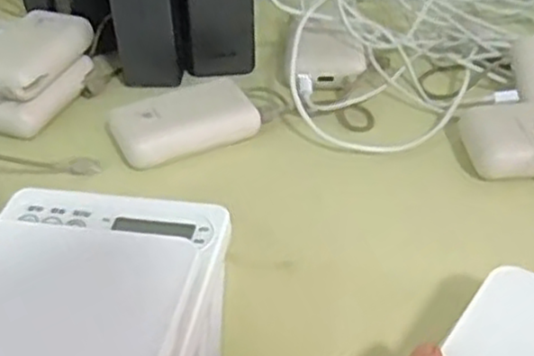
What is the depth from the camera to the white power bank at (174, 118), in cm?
53.3
